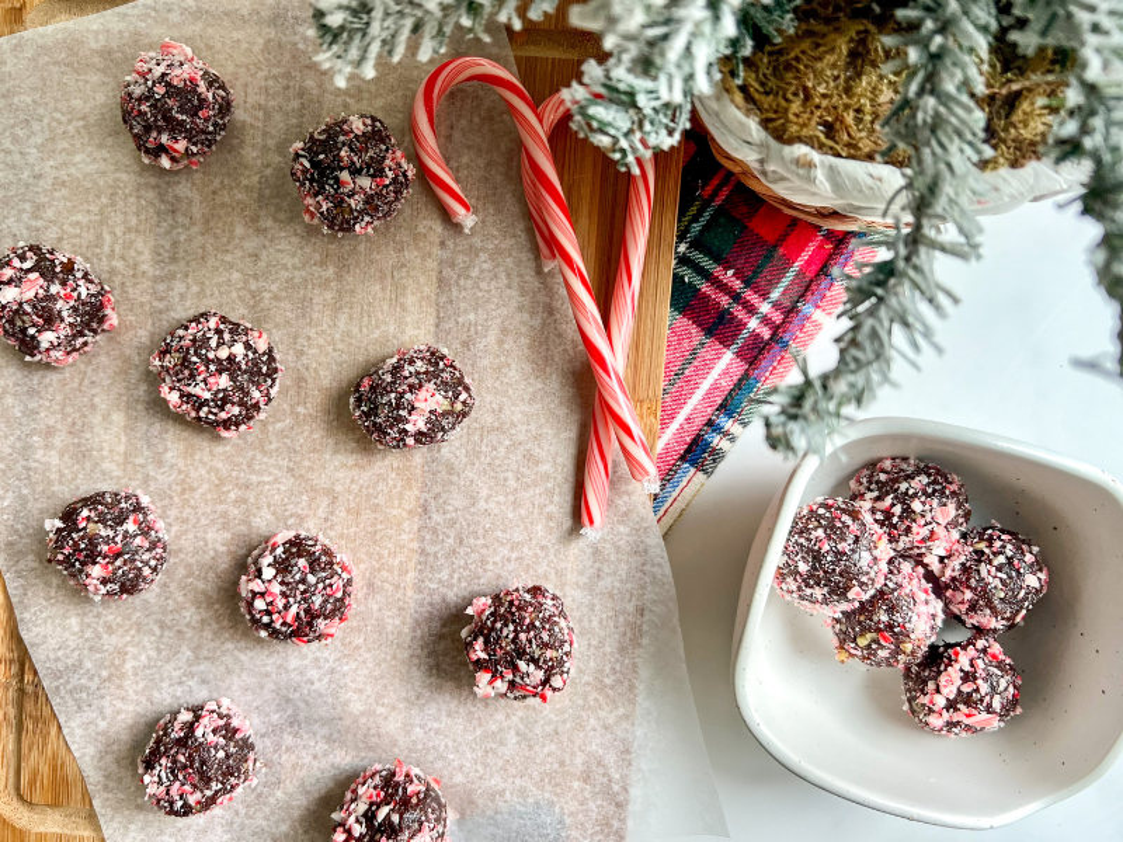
Give me the longest visible dimension of the candy cane hook at (550, 226).
[1] 139 mm [2] 92 mm
1
How wide is the peppermint coated truffle at (218, 372), for grasping purposes?
[1] 20 mm [2] 36 mm [3] 6 mm [4] 11 mm
2
Need to know how long the striped candy cane at (615, 313) is before moving on.
[1] 231 mm [2] 403 mm [3] 132 mm
3
Report the depth value at the striped candy cane at (615, 313).
[1] 208 mm [2] 369 mm
2
